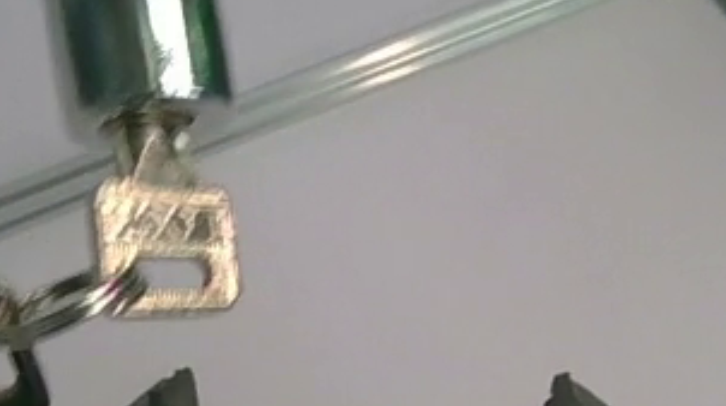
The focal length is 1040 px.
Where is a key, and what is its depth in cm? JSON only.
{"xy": [157, 212], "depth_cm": 12.1}
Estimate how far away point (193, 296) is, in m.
0.121
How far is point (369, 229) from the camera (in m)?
0.892
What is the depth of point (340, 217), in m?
0.898
